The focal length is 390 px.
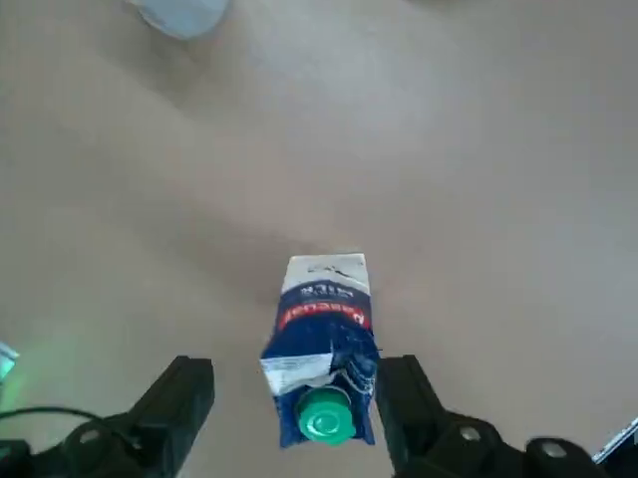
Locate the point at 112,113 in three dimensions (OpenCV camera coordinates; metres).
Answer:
(-0.204, -0.127, 0.372)

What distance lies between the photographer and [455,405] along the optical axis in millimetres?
420

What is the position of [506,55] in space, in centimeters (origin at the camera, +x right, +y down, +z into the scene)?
(17.1, -17.4, 35.3)

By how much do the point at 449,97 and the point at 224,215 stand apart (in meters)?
0.245

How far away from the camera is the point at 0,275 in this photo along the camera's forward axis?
0.407 metres

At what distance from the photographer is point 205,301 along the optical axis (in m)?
0.406

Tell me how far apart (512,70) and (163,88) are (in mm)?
329

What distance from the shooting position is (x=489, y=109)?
0.362 meters

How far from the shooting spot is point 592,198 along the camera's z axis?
0.375 meters

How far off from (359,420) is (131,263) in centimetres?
29.7

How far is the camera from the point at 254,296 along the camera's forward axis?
40.3 cm

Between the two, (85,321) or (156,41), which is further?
(85,321)

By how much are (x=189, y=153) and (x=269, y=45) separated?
12.8cm

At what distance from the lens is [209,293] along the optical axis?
404 millimetres

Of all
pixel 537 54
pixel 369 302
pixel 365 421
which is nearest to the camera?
pixel 365 421

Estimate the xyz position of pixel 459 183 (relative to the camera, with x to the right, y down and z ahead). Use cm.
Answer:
(13.4, -5.8, 37.6)

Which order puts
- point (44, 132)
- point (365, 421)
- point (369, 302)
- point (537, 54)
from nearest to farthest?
1. point (365, 421)
2. point (369, 302)
3. point (537, 54)
4. point (44, 132)

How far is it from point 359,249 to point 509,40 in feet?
0.783

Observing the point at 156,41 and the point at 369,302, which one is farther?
the point at 156,41

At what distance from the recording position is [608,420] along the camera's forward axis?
418mm

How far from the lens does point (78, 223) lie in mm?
394

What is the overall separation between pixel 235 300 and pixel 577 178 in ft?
1.188

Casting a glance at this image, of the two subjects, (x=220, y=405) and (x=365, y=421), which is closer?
(x=365, y=421)
